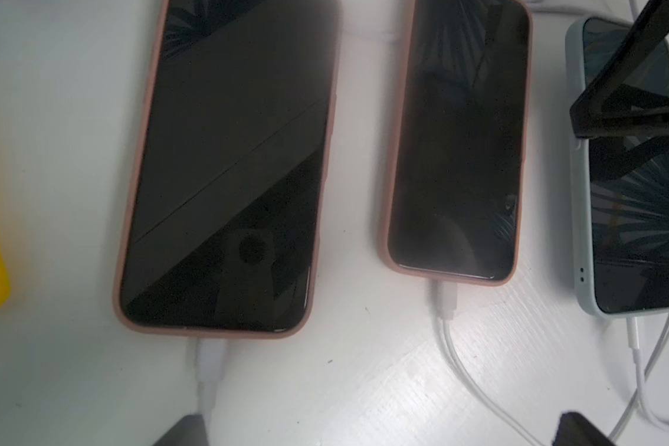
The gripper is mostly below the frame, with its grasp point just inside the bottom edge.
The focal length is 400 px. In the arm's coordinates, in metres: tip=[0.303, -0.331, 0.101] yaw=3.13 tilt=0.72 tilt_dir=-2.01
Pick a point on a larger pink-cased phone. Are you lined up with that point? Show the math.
Larger pink-cased phone: pixel (230, 146)
Going straight down, the gripper lands at: (314, 362)
Offset right in the image ~ -0.039 m
Offset up in the image ~ 0.084 m
Image right, in the arm's axes = (cos(yaw), sin(yaw)) = (cos(3.13), sin(3.13)) = (-1.000, 0.012)
Image up, in the arm's axes = (-sin(yaw), cos(yaw)) = (-0.012, -1.000)
Move = offset right * image right + offset up * image up = -0.039 * (-1.000, 0.012) + 0.084 * (-0.012, -1.000) = (0.038, -0.084) m
Goal = tip + move = (0.303, -0.331) + (0.038, -0.084) = (0.341, -0.415) m
Length of the move = sqrt(0.038**2 + (-0.084)**2) = 0.092 m
Lined up (within 0.02 m)? 0.092 >= 0.02, so no
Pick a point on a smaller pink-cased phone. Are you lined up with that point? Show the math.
Smaller pink-cased phone: pixel (457, 127)
Going straight down, the gripper lands at: (314, 362)
Offset right in the image ~ 0.068 m
Offset up in the image ~ 0.103 m
Image right, in the arm's axes = (cos(yaw), sin(yaw)) = (cos(3.13), sin(3.13)) = (-1.000, 0.012)
Image up, in the arm's axes = (-sin(yaw), cos(yaw)) = (-0.012, -1.000)
Move = offset right * image right + offset up * image up = 0.068 * (-1.000, 0.012) + 0.103 * (-0.012, -1.000) = (-0.069, -0.102) m
Goal = tip + move = (0.303, -0.331) + (-0.069, -0.102) = (0.234, -0.433) m
Length of the move = sqrt((-0.069)**2 + (-0.102)**2) = 0.123 m
Lined up (within 0.02 m)? 0.123 >= 0.02, so no
